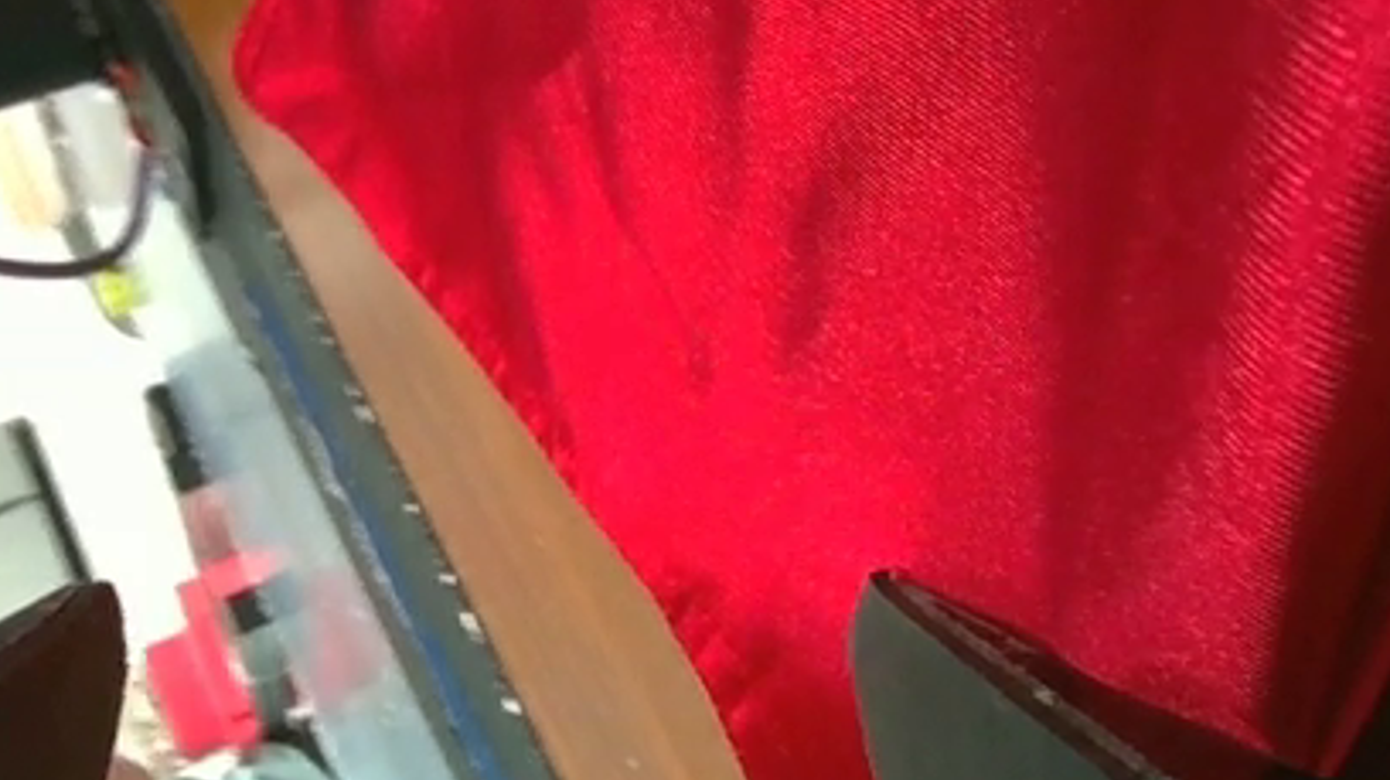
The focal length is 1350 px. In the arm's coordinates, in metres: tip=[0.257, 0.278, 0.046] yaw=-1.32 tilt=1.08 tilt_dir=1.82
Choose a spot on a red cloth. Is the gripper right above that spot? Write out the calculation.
Red cloth: at (938, 66)
Spot straight below the gripper: (766, 480)
Error right in the image ≈ 0.007 m
Error up in the image ≈ 0.062 m
Image right, in the arm's axes = (cos(yaw), sin(yaw)) = (cos(-1.32), sin(-1.32)) = (0.248, -0.969)
Image up, in the arm's axes = (-sin(yaw), cos(yaw)) = (0.969, 0.248)
Move = error right × image right + error up × image up = 0.007 × (0.248, -0.969) + 0.062 × (0.969, 0.248) = (0.062, 0.009) m
Target = tip + move = (0.257, 0.278) + (0.062, 0.009) = (0.319, 0.287) m
Distance to move = √(0.062² + 0.009²) = 0.063 m
Lined up (within 0.02 m)? 0.063 ≥ 0.02, so no
